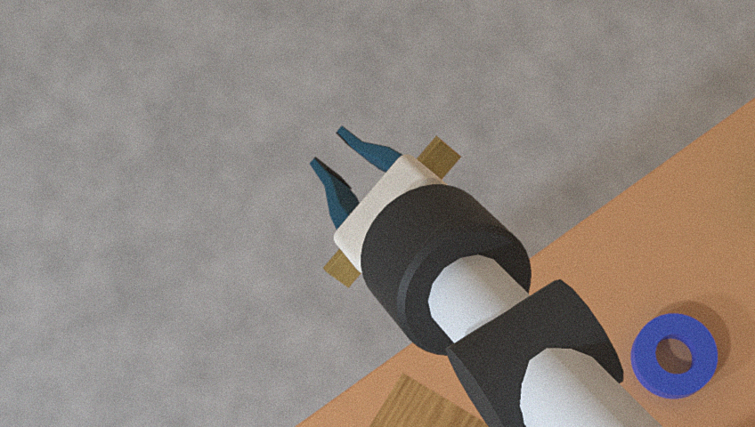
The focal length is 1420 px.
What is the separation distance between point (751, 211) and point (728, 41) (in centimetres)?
101.9

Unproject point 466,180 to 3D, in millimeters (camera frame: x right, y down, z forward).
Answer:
(130, -49, 2070)

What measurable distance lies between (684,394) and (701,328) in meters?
0.054

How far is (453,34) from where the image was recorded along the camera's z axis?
2135 millimetres

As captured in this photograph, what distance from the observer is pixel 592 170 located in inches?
81.50

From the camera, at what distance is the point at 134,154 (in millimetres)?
2092

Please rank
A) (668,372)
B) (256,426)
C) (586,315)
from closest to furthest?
(586,315) → (668,372) → (256,426)

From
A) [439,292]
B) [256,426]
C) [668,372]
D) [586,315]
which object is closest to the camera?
[586,315]

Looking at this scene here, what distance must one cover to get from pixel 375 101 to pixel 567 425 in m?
1.553

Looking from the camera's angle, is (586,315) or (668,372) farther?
(668,372)

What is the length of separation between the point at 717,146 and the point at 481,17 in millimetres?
1002

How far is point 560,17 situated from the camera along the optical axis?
213.9cm

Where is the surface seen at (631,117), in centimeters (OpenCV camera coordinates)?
(37.4, -14.1, 209.2)

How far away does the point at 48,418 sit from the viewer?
1985 mm

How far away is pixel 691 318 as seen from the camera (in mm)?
1117

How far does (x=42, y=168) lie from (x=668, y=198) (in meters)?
1.179

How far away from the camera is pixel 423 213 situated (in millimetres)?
695

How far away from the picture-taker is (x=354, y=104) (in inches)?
82.95

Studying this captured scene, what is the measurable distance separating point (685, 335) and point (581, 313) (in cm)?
52.6

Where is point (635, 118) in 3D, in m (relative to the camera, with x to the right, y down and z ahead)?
(0.379, -0.139, 2.091)

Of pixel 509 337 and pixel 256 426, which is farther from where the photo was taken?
pixel 256 426

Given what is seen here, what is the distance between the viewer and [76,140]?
2.100m

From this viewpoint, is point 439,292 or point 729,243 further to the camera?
point 729,243
